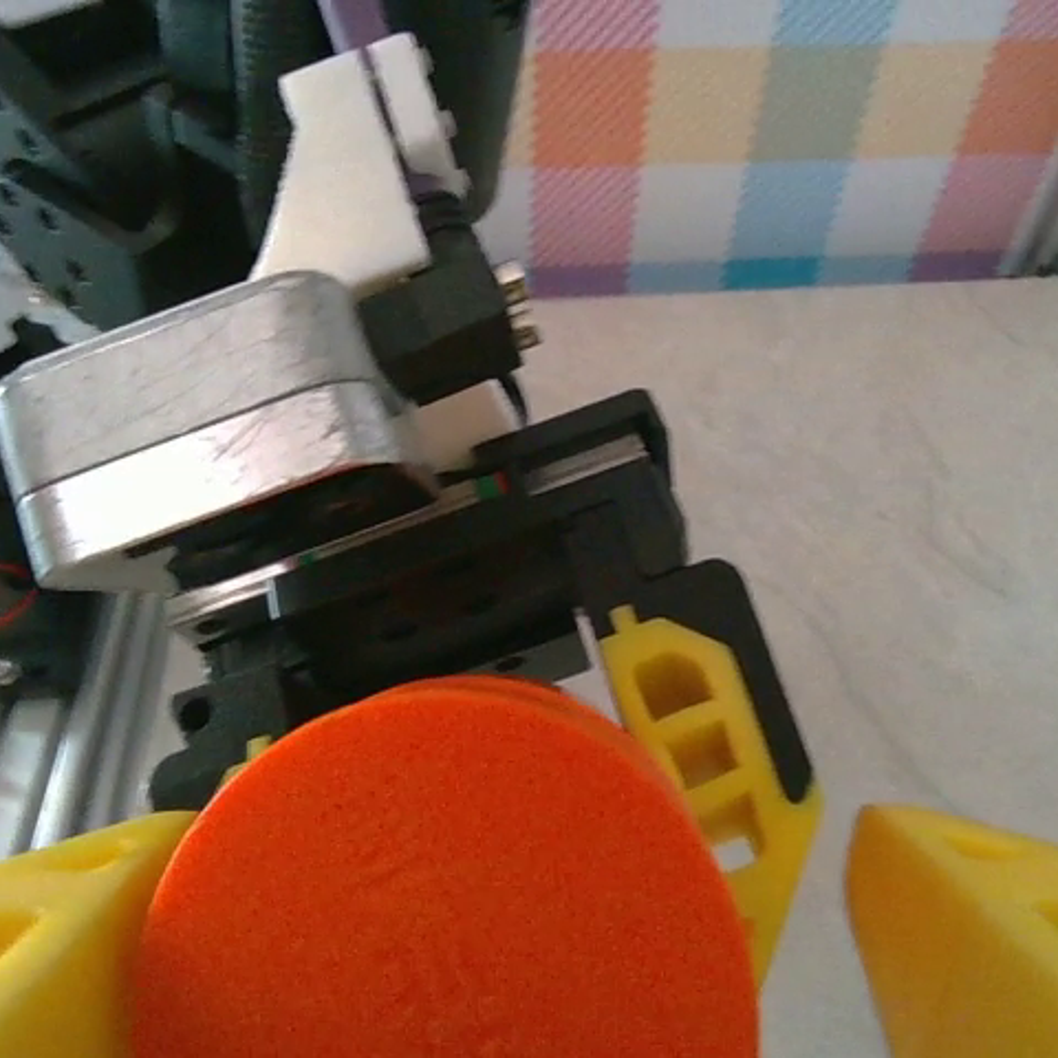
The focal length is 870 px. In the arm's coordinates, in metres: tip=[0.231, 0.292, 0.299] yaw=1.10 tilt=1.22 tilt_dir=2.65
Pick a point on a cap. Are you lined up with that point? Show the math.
Cap: at (450, 882)
Going straight down, the gripper lands at: (528, 858)
Gap right in the picture ≈ -0.007 m
Gap up in the picture ≈ -0.013 m
Picture right, in the arm's axes = (cos(yaw), sin(yaw)) = (cos(1.10), sin(1.10)) = (0.454, 0.891)
Picture up, in the arm's axes = (-sin(yaw), cos(yaw)) = (-0.891, 0.454)
Move = gap right · picture right + gap up · picture up = -0.007 · (0.454, 0.891) + (-0.013) · (-0.891, 0.454) = (0.008, -0.012) m
New position = tip + move = (0.231, 0.292) + (0.008, -0.012) = (0.239, 0.280) m
Length of the move = √(0.008² + (-0.012)²) = 0.014 m
Lined up (within 0.02 m)? 0.014 < 0.02, so yes
